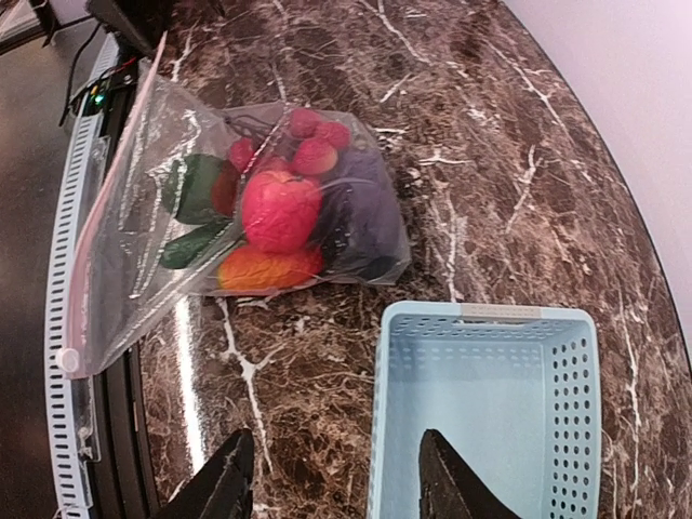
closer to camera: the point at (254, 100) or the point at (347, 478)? The point at (347, 478).
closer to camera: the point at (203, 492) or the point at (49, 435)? The point at (203, 492).
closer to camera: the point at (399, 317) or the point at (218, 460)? The point at (218, 460).
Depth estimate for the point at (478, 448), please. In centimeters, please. 32 centimetres.
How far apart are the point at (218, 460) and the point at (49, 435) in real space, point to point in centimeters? 38 centimetres.
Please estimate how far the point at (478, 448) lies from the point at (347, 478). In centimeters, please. 13 centimetres.
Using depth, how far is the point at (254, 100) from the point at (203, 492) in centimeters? 49 centimetres.
